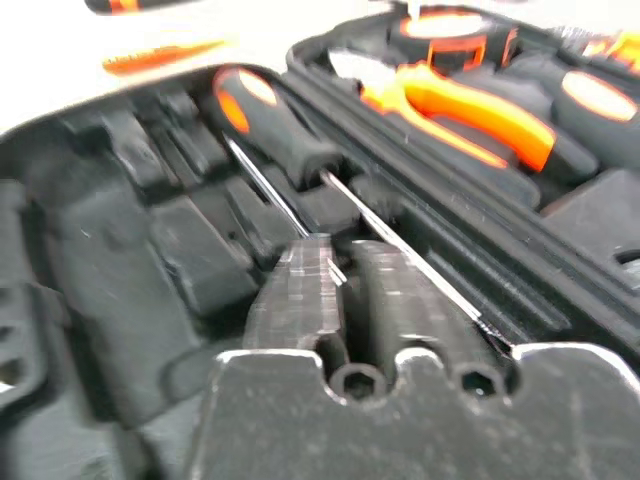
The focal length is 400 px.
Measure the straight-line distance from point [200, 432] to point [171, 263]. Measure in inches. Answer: approx. 3.5 inches
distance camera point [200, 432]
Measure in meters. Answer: approx. 0.042 meters
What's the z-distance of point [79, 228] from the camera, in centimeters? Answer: approx. 15.7 centimeters
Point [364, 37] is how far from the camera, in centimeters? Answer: approx. 23.1 centimeters
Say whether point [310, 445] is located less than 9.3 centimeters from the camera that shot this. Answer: yes
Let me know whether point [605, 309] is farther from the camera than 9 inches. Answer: no
